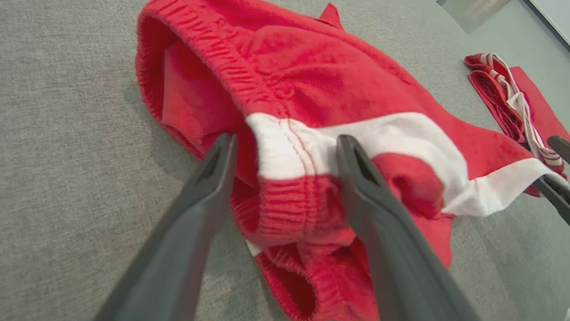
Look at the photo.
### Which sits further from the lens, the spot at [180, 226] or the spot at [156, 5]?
spot at [156, 5]

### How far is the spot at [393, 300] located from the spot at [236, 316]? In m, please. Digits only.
0.095

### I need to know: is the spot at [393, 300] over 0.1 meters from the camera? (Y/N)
N

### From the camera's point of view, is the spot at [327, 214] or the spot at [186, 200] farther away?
spot at [327, 214]

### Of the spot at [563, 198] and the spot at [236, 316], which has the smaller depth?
spot at [236, 316]

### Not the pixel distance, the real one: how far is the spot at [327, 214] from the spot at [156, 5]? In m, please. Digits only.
0.096

